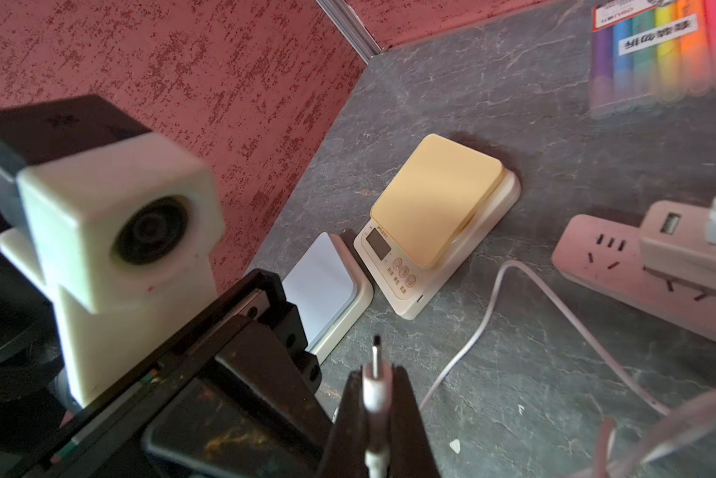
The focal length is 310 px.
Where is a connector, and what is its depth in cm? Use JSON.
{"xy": [677, 252], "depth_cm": 15.5}
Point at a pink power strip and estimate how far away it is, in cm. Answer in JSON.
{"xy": [595, 256], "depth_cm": 21.4}
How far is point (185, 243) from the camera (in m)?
0.084
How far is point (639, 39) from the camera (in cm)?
27.6
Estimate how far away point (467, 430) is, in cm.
24.1
